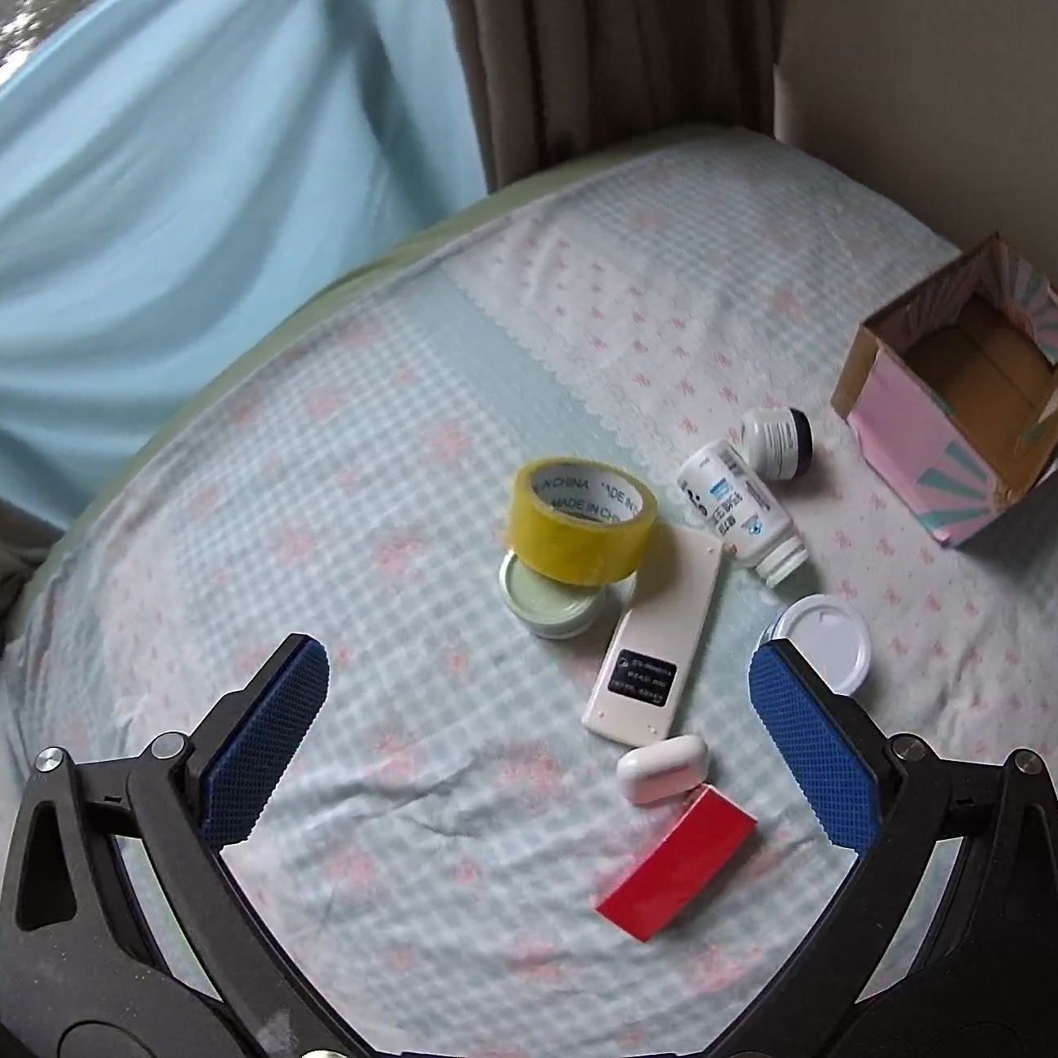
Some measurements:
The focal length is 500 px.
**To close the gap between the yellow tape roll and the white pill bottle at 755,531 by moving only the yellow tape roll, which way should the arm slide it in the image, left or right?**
Right

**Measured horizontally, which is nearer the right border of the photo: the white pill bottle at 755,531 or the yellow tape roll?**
The white pill bottle

